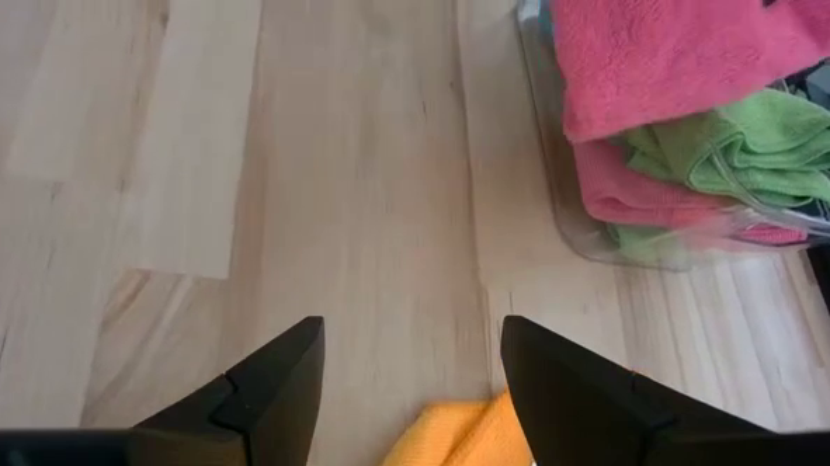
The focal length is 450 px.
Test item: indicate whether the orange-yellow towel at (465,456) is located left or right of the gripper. Right, as far as I can tell.
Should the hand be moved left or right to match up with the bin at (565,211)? Going by the photo, right.
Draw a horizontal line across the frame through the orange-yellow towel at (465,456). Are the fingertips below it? No.
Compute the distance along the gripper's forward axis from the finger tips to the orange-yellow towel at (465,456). 77 millimeters from the fingertips.
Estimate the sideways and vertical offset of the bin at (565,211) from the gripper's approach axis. To line the gripper up with the bin at (565,211) in its own frame, it should move 121 millimeters to the right and 27 millimeters down.
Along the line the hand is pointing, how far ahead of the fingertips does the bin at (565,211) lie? Around 213 millimeters to go.
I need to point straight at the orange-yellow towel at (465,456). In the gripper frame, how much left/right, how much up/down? Shift 32 millimeters to the right and 115 millimeters down.
